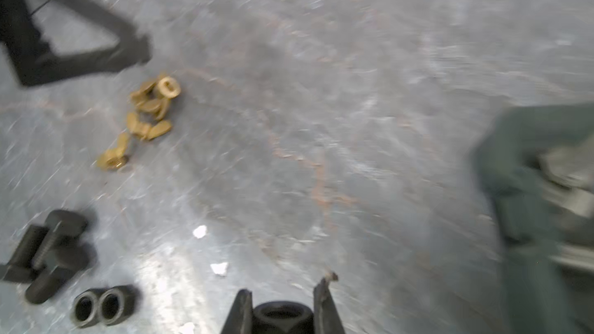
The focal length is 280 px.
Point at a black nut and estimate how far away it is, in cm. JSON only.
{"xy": [116, 300], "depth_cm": 20.3}
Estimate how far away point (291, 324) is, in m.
0.08
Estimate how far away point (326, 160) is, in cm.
21.3
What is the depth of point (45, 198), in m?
0.25
